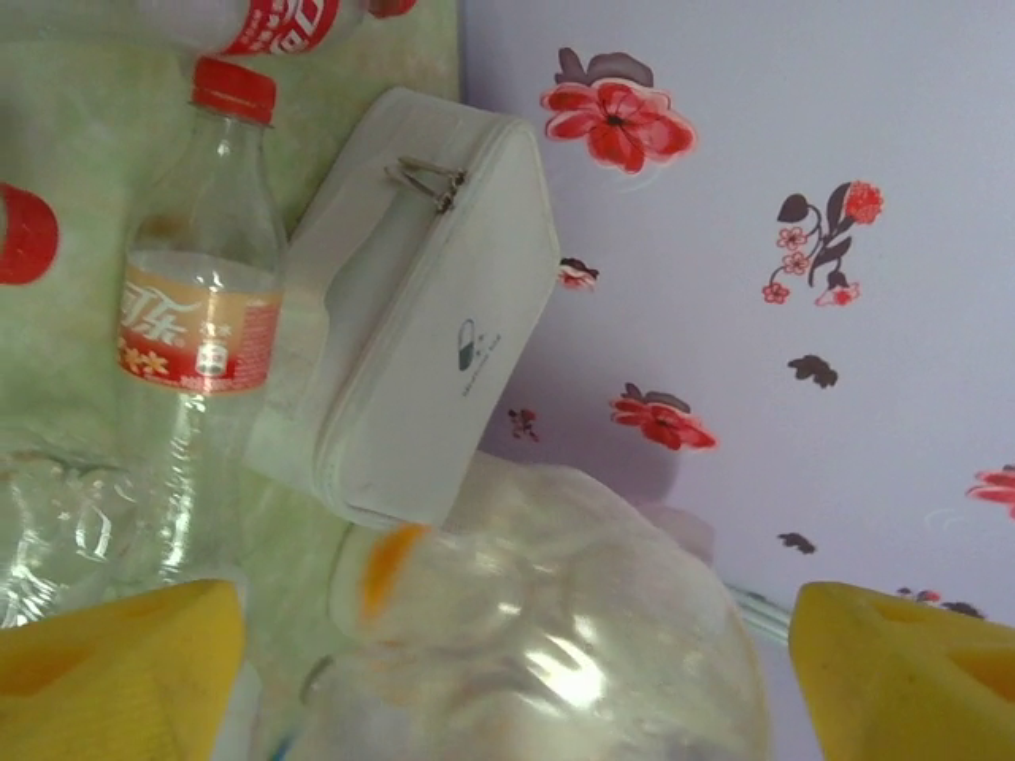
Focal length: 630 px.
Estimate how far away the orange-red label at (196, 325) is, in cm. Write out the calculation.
True size ≈ 4.3 cm
Edge pixels: (184, 391), (203, 289)
Size in the image = √((203 − 184)² + (391 − 289)²) = 104 px
Distance = focal length × true size / size in the image = 630 × 4.3 / 104 = 26.0 cm
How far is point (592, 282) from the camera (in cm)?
58.8
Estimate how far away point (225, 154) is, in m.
0.249
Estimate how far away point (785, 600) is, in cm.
81.0
